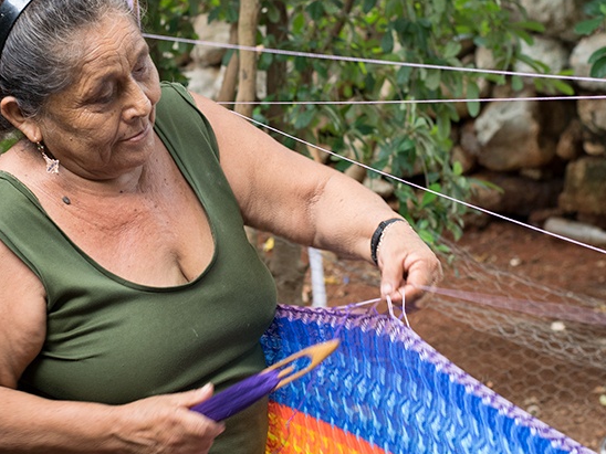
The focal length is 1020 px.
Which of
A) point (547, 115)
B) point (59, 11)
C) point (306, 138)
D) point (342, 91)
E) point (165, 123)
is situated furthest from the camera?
point (547, 115)

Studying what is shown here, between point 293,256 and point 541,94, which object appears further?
point 541,94

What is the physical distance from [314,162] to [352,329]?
35cm

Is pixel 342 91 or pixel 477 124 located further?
pixel 477 124

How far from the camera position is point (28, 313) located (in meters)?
1.63

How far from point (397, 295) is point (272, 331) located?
40cm

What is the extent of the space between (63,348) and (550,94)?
570 centimetres

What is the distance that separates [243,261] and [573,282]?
189 inches

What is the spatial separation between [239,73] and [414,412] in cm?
187

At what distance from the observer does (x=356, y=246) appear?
6.62ft

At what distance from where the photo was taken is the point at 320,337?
6.83 ft

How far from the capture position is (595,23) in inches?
122

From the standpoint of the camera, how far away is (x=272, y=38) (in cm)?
355

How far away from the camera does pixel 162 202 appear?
1.89m

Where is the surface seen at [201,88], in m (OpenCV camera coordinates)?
(-0.71, -0.97, 7.20)

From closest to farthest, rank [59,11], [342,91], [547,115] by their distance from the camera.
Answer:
[59,11] → [342,91] → [547,115]

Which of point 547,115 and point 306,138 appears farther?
point 547,115

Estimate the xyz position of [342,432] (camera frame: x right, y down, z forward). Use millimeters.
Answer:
(79, 416, 2069)

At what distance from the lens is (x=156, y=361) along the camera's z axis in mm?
1710

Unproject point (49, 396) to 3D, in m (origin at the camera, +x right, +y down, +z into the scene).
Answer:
(-0.43, 0.29, 1.71)

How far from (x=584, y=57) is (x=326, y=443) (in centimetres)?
502

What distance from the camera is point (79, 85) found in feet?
5.47

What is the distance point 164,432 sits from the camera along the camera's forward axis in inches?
62.3
